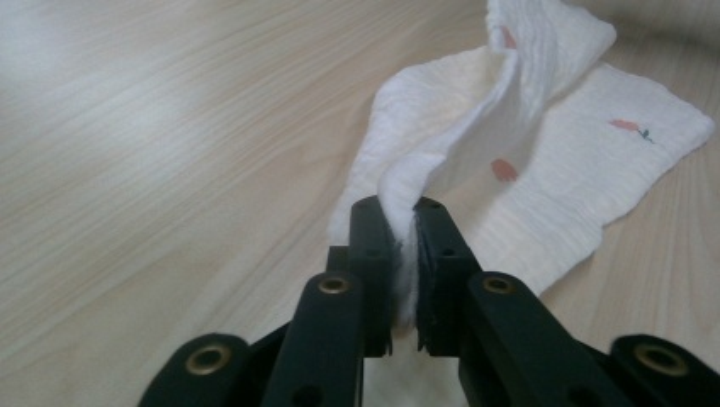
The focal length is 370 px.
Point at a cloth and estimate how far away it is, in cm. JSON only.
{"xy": [573, 112], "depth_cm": 21.2}
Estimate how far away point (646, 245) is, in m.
0.164
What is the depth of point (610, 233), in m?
0.166
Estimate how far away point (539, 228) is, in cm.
16.0
